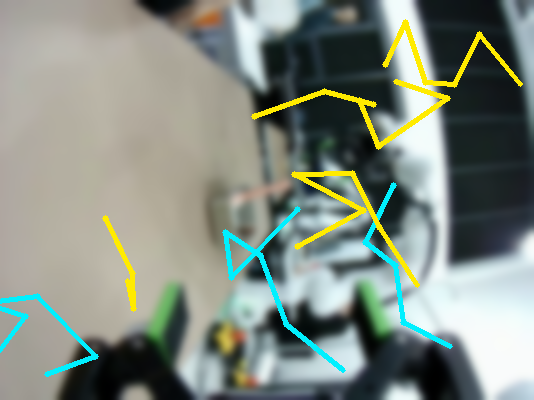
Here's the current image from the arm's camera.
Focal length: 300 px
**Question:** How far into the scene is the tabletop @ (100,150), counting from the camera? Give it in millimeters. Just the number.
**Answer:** 314

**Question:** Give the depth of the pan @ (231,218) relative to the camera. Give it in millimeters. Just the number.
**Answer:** 615

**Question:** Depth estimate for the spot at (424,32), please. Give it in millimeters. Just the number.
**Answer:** 3228

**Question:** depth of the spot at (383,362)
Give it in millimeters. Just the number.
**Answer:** 86

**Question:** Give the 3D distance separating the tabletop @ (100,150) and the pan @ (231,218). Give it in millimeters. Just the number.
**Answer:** 338

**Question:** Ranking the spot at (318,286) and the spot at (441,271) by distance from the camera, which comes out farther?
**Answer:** spot at (441,271)

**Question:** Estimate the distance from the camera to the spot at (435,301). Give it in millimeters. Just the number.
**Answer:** 3244

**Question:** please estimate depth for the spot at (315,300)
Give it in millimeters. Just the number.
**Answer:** 1043

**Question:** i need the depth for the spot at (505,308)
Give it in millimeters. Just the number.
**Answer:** 2662

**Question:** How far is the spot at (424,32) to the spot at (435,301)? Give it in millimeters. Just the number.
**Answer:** 3542

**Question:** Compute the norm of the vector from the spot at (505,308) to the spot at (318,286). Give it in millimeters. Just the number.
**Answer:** 3252

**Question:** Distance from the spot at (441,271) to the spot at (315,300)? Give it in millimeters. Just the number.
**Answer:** 3499

